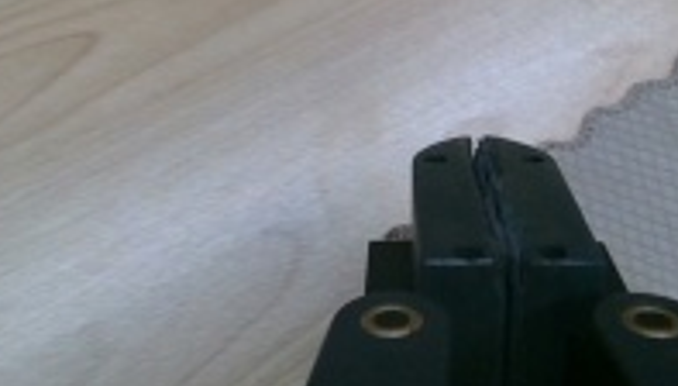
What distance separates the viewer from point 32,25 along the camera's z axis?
17.1 centimetres

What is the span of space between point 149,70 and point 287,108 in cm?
3.2

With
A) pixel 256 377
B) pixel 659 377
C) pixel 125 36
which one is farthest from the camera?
pixel 125 36

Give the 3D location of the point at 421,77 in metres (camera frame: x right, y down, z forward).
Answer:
(0.019, -0.026, 0.165)

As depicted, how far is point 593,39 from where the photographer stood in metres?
0.17

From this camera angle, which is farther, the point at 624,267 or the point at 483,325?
the point at 624,267

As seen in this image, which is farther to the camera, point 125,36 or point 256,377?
point 125,36

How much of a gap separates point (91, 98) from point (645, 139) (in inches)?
4.75

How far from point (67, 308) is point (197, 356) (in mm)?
27

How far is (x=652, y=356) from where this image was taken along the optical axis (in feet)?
0.22

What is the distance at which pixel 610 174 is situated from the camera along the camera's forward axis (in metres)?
0.16

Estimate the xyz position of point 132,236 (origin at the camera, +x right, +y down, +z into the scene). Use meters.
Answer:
(-0.041, 0.008, 0.155)

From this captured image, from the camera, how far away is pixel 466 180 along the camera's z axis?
0.10 m

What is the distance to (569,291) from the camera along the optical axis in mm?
79

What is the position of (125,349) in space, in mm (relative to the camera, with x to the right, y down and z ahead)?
(-40, 30, 147)

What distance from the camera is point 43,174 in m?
0.16

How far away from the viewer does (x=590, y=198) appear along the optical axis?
0.15 meters

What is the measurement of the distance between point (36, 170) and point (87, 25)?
0.04 metres

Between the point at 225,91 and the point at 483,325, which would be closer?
the point at 483,325

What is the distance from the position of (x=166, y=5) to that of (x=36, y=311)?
2.82 inches

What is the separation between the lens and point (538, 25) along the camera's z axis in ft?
0.55

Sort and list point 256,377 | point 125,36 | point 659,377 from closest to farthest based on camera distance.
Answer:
point 659,377 → point 256,377 → point 125,36
